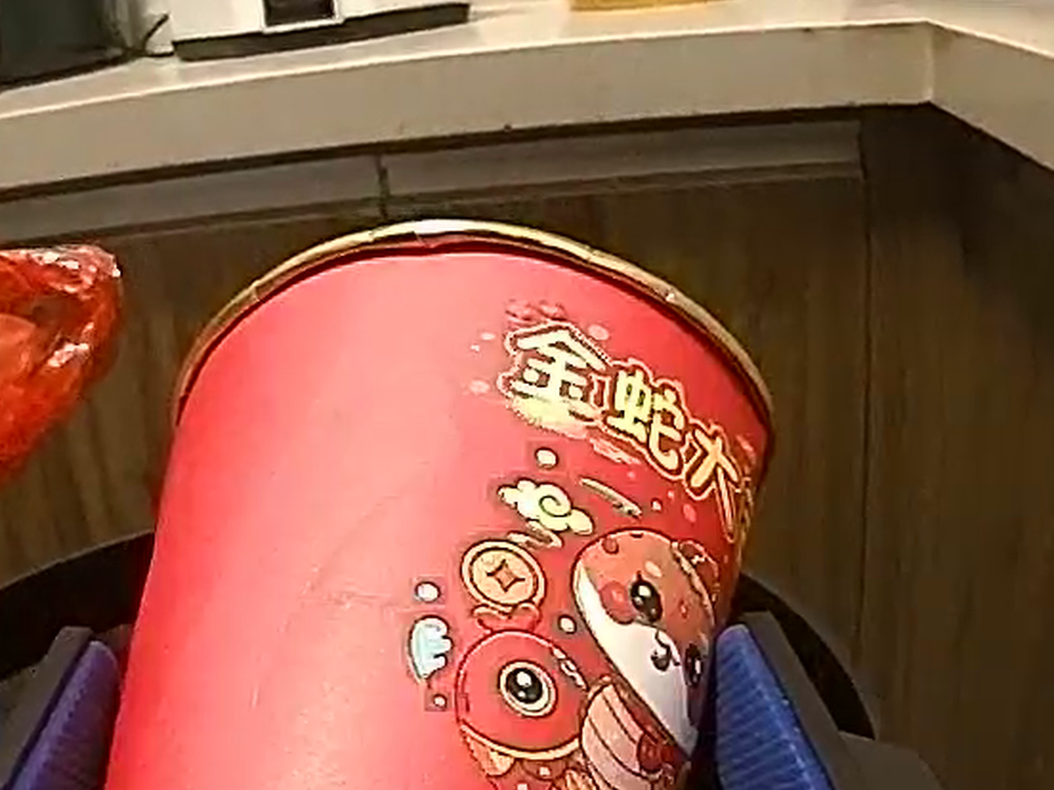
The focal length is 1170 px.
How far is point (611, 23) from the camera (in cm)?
77.7
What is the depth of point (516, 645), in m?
0.100
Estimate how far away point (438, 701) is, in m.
0.095
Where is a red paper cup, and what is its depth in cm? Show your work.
Position in the image: (466, 464)
Edge pixels: (149, 579), (706, 707)
Size in the image = √((706 - 149)² + (707 - 579)²) = 572 px
Physical size ≈ 5.8 cm
Distance = focal length · physical size / size in the image = 1170 · 5.8 / 572 = 11.9 cm
